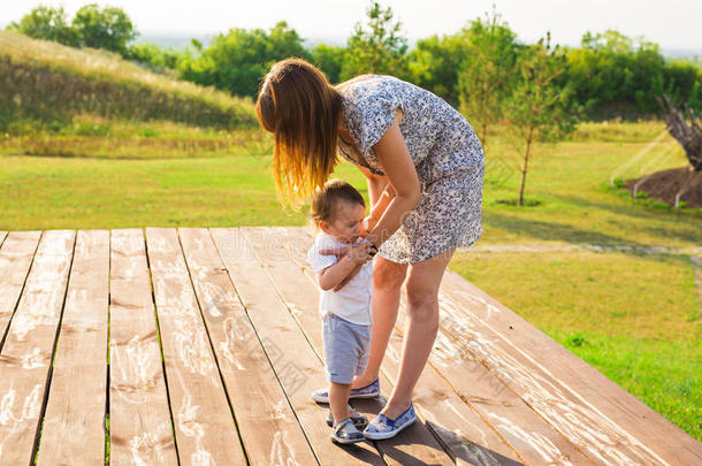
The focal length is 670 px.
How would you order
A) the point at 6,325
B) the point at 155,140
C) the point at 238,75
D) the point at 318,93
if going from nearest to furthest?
1. the point at 318,93
2. the point at 6,325
3. the point at 155,140
4. the point at 238,75

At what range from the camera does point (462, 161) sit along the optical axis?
7.54 ft

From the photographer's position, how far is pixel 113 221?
8305mm

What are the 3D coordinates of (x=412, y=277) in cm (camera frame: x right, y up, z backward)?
(21, -16, -233)

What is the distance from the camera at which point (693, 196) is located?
11.3m

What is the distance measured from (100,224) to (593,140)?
610 inches

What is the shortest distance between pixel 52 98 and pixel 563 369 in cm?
1847

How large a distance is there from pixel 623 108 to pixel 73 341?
31.3 m

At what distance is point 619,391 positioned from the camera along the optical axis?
2594 mm

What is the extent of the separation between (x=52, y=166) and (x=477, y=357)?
1087 centimetres

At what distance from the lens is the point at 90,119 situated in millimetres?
17031

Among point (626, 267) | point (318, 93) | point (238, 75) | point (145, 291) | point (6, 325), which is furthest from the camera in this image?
point (238, 75)

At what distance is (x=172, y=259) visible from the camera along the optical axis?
4.26m

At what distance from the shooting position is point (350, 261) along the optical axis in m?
2.15

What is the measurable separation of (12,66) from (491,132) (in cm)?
1466

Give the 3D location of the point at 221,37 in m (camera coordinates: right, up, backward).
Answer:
(-6.89, 10.41, -35.62)

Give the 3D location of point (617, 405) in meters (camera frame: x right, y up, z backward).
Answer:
(0.99, -0.64, -2.48)

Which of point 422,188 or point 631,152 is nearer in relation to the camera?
point 422,188

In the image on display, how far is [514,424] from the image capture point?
7.74 feet

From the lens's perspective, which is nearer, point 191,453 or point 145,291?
point 191,453

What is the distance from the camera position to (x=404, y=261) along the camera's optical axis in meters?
2.40

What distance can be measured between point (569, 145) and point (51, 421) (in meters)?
17.8

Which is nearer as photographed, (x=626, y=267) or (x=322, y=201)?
(x=322, y=201)
